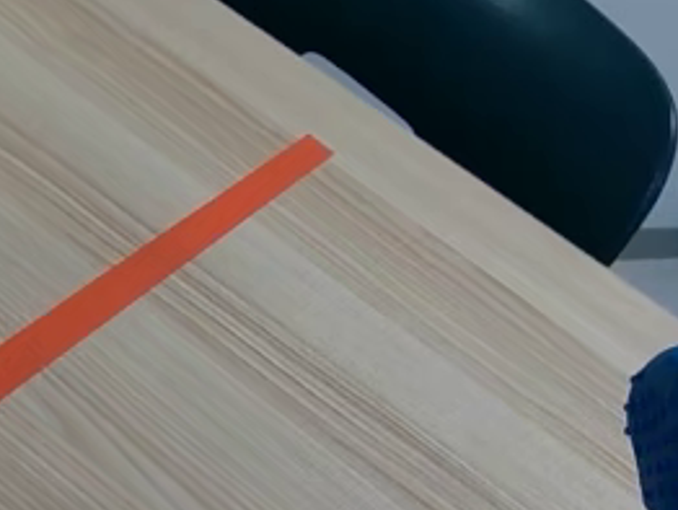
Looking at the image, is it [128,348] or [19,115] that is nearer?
[128,348]

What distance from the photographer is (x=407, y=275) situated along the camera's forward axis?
0.530 m

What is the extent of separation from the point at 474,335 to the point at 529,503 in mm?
99

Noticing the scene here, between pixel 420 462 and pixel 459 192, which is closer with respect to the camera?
pixel 420 462

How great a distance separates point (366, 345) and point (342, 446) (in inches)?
2.51

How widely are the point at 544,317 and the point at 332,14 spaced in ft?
0.877

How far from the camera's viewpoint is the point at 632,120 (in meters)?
0.630

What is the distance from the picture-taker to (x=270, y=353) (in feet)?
1.505

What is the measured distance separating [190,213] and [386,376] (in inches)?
5.05

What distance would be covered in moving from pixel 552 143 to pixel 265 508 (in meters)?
0.335

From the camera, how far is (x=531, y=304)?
549 millimetres

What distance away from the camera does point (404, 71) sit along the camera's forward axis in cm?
67.8

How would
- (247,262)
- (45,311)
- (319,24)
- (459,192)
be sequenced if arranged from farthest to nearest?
1. (319,24)
2. (459,192)
3. (247,262)
4. (45,311)

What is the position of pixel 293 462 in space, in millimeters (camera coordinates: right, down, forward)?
(-19, 87, 419)

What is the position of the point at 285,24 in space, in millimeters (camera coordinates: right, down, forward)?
(-37, -155, 705)

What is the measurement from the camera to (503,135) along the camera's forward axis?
650 millimetres

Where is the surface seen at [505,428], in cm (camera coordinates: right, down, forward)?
(7.8, 8.2, 47.4)

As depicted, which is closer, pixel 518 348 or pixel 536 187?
pixel 518 348

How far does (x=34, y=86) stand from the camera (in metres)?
0.536

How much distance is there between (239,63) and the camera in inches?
24.33

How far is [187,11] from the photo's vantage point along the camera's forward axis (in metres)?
0.639

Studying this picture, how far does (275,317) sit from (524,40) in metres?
0.283

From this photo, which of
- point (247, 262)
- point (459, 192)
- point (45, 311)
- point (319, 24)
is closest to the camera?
point (45, 311)
